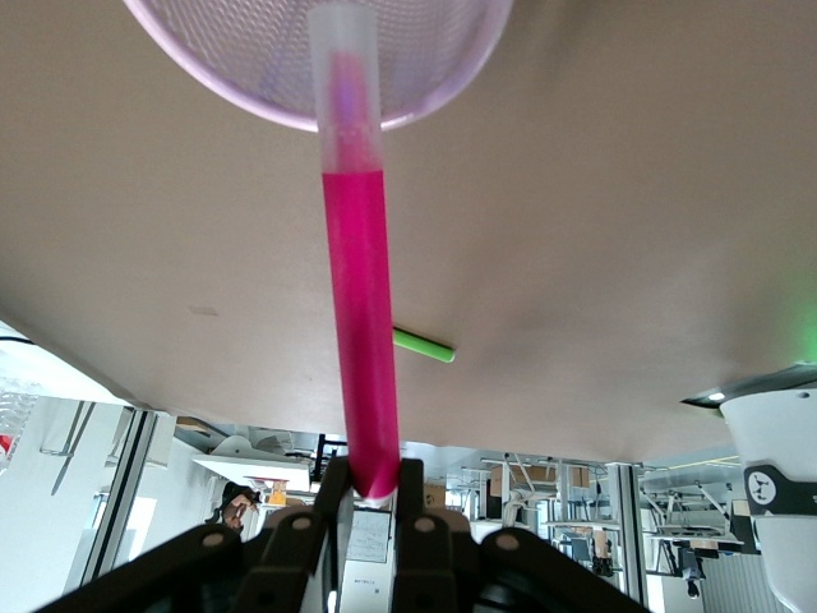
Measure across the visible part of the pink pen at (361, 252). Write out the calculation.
True span ~ 1.4 cm
Edge pixels: (330, 254), (387, 251)
Span in pixels = sqrt((387 - 330)**2 + (254 - 251)**2) = 57 px
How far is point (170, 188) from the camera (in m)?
0.342
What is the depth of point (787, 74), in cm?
22.2
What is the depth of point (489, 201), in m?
0.324
